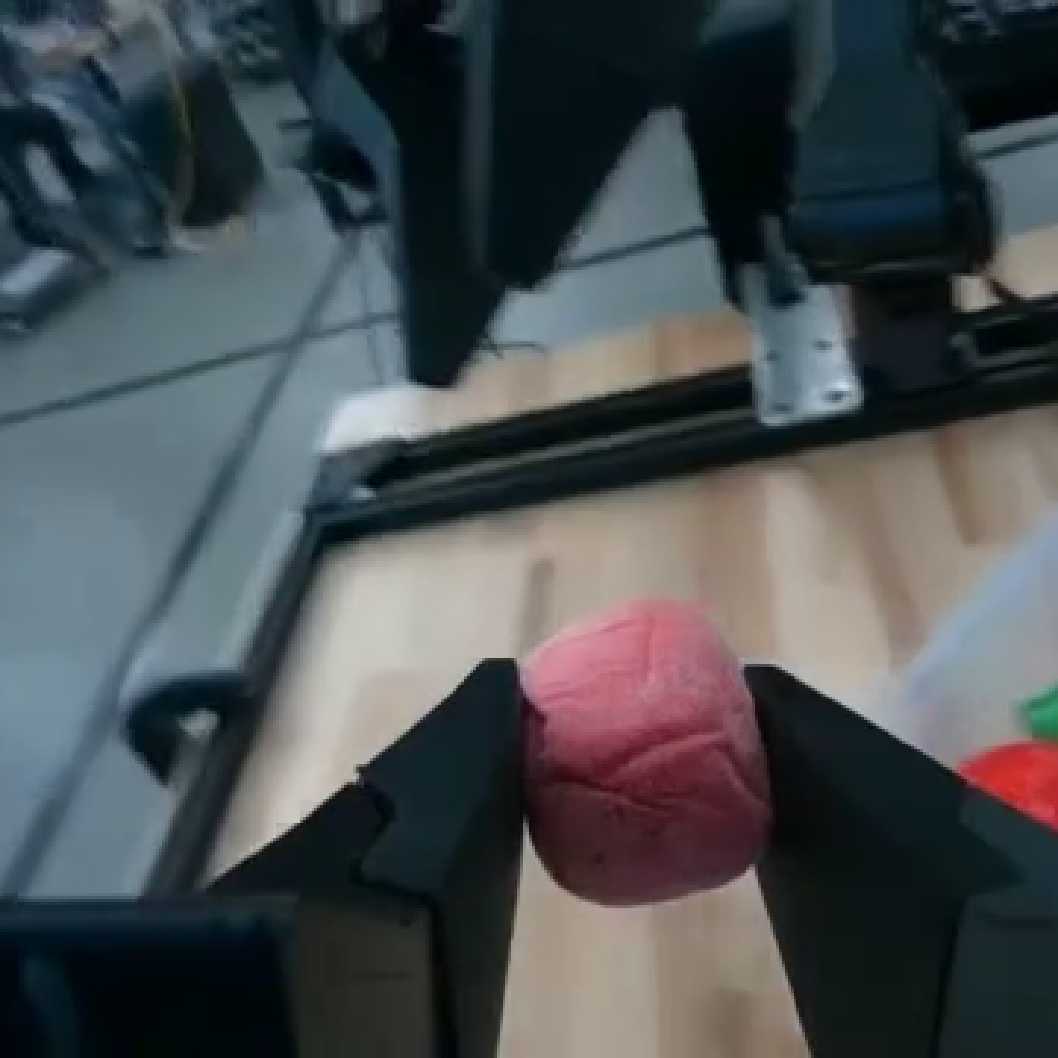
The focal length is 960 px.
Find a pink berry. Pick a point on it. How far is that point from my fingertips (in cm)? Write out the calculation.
Where the fingertips would meet: at (631, 705), depth ≈ 11.0 cm
Pink berry: at (645, 747), depth ≈ 9.7 cm
Forward = object depth - fingertip depth = 9.7 - 11.0 = -1.3 cm
Right of the fingertips ≈ 0.0 cm
Down from the fingertips ≈ 0.2 cm
Straight-line distance = √(forward² + right² + down²) = √((-1.3)² + 0.0² + 0.2²) = 1.3 cm
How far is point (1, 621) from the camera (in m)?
2.163
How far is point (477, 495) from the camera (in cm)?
60.2
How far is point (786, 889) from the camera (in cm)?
8.6
